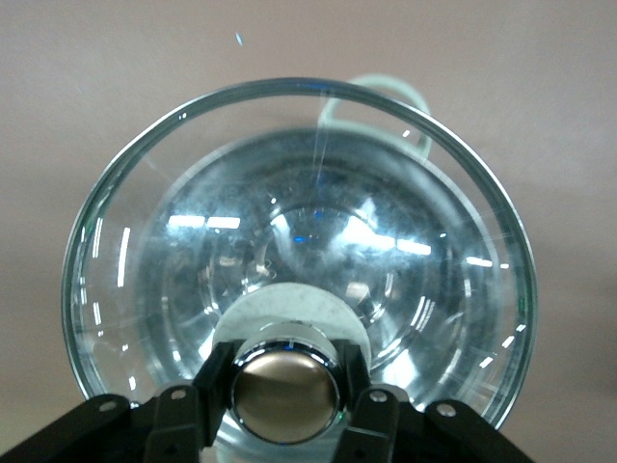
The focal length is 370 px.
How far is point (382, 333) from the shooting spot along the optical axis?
0.250m

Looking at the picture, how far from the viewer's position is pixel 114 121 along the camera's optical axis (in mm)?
356

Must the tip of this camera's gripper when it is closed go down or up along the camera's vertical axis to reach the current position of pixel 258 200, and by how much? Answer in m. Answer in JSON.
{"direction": "up", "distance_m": 0.085}

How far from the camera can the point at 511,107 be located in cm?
33.8

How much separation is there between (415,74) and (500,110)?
0.084 meters

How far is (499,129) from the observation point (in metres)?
0.342

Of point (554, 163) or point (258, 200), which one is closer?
point (258, 200)

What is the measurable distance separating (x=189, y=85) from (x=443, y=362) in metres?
0.315

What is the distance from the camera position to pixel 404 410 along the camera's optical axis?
11.7 cm

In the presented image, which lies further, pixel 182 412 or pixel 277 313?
pixel 277 313

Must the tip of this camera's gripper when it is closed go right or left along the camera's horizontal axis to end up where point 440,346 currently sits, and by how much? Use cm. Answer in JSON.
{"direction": "right", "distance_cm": 8.8}

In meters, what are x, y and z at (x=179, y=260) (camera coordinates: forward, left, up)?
(0.230, 0.081, -0.016)

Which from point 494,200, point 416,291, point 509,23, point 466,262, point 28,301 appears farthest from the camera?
point 28,301

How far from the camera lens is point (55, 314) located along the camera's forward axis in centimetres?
39.5

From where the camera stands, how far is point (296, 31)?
0.334m

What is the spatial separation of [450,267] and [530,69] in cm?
22.7

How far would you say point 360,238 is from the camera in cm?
27.0

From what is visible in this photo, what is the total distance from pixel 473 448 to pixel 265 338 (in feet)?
0.261

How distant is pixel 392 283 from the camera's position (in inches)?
10.36

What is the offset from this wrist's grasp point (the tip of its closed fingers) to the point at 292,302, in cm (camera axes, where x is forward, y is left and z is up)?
(0.1, -0.2, 3.3)

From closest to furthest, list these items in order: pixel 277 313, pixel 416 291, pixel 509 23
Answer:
pixel 277 313, pixel 416 291, pixel 509 23

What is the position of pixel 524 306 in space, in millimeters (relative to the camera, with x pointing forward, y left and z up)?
(206, -118, -39)

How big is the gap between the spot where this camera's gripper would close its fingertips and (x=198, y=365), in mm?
73

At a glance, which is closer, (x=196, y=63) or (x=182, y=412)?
(x=182, y=412)

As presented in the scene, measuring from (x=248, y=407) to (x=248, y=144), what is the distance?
0.449ft

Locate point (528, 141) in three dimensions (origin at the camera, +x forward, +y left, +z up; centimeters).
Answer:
(34.3, -20.1, 8.7)
